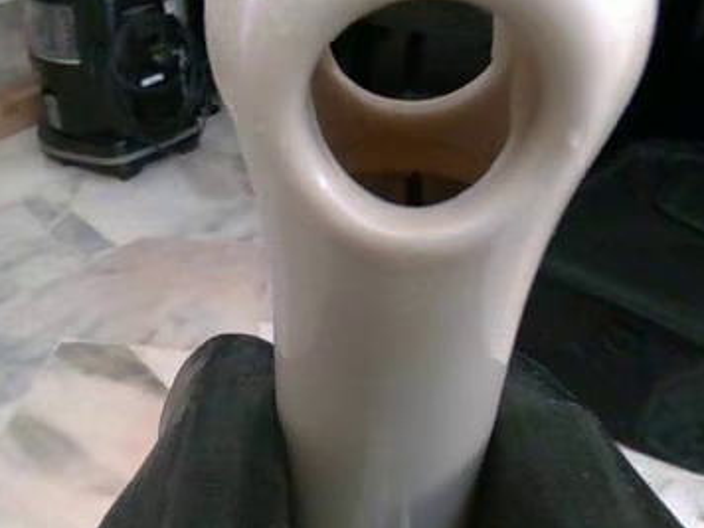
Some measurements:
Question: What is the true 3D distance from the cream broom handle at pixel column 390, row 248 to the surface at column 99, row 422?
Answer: ~109.8 cm

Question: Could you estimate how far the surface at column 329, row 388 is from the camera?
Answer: Maybe 6.8 cm.

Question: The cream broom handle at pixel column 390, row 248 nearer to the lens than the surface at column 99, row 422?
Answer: Yes

